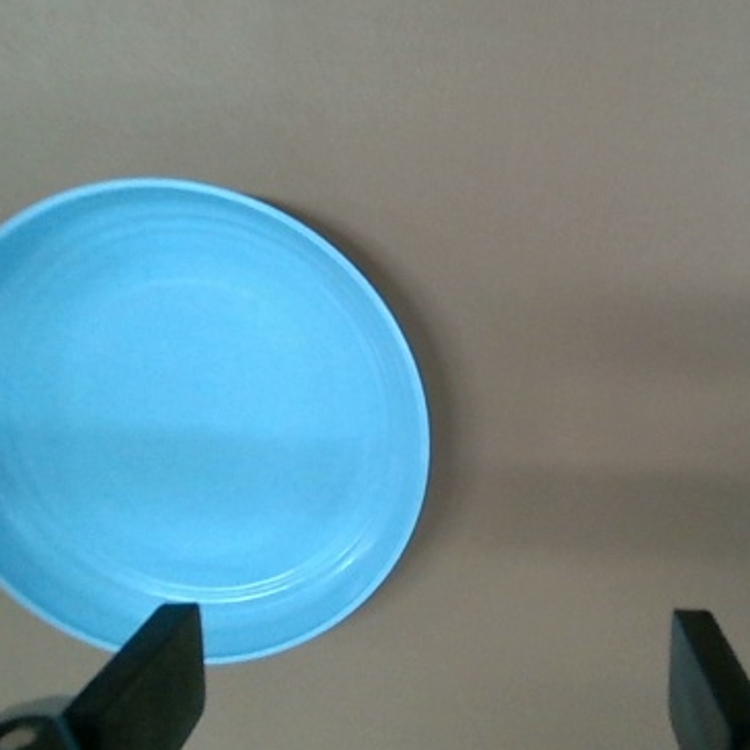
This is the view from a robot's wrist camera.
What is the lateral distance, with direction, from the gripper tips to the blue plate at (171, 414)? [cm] 12.1 cm left
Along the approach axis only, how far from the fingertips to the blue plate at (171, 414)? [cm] 16.6 cm
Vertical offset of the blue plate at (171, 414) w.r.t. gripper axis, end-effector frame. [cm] 0.9 cm up
